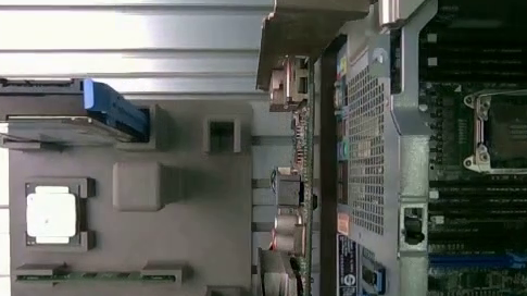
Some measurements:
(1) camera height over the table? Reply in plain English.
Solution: The camera is at 0.388 metres.
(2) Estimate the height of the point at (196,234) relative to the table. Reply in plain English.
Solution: It's 0.000 metres up.
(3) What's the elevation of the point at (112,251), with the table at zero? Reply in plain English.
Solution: Its height is 0.000 metres.
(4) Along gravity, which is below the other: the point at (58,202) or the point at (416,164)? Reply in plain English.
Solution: It's the point at (58,202).
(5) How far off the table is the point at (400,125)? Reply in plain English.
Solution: It's 0.152 metres up.
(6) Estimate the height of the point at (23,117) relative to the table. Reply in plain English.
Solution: It's 0.151 metres up.
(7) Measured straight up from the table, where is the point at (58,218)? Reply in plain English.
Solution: It's 0.020 metres up.
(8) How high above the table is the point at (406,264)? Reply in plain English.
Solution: Its height is 0.155 metres.
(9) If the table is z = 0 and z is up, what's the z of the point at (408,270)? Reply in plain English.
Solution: Its height is 0.155 metres.
